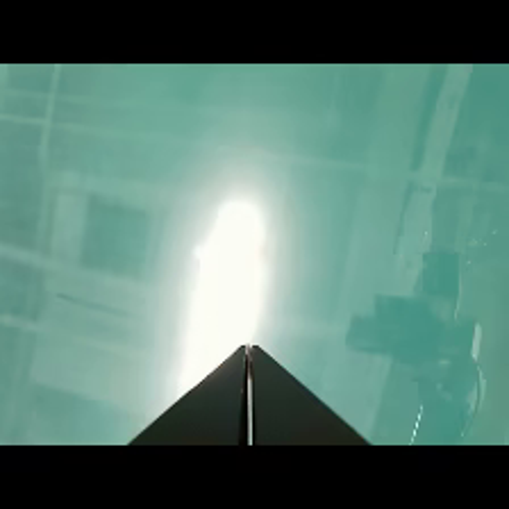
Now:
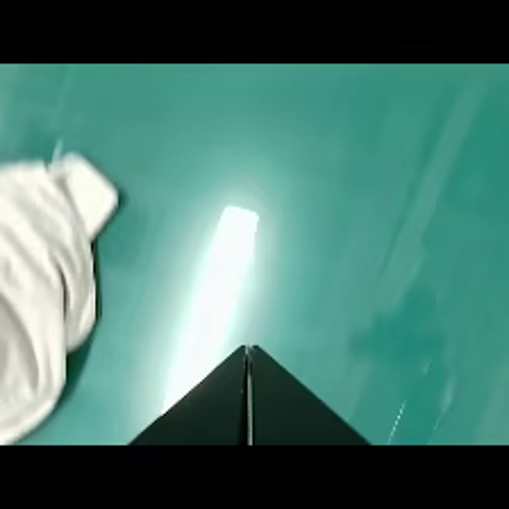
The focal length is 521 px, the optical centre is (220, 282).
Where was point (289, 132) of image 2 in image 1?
[232, 107]
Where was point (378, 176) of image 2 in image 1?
[343, 145]
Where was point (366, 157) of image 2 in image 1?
[327, 125]
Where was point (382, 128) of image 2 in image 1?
[342, 86]
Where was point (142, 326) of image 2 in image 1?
[91, 359]
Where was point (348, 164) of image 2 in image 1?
[306, 136]
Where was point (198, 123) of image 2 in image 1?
[126, 112]
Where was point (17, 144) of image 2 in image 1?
out of view
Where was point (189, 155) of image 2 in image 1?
[120, 151]
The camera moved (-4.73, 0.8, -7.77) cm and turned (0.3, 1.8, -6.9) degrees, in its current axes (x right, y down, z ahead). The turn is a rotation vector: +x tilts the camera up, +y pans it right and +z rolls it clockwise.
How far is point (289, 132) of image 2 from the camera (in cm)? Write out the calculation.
Same point in image 1: (232, 107)
Lens distortion: small
Corrected for the turn = (232, 107) rotated by (-0.3, -1.8, 6.9) degrees = (236, 112)
Shift in x = 236 - 289 = -53 px
Pixels from centre = 236 - 220 = 16 px
Depth = (focal length · move right - pixels from centre · move ahead) / shift = (521 · (-4.73) - 16 · (-7.77)) / (-53) = (-2464.33 - (-124.32)) / (-53) = -2340.01 / (-53) = 44.2 cm
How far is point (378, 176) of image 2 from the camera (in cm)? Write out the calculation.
Same point in image 1: (343, 145)
Lens distortion: small
Corrected for the turn = (343, 145) rotated by (-0.3, -1.8, 6.9) degrees = (341, 164)
Shift in x = 341 - 378 = -37 px
Pixels from centre = 341 - 220 = 121 px
Depth = (focal length · move right - pixels from centre · move ahead) / shift = (521 · (-4.73) - 121 · (-7.77)) / (-37) = (-2464.33 - (-940.17)) / (-37) = -1524.16 / (-37) = 41.2 cm
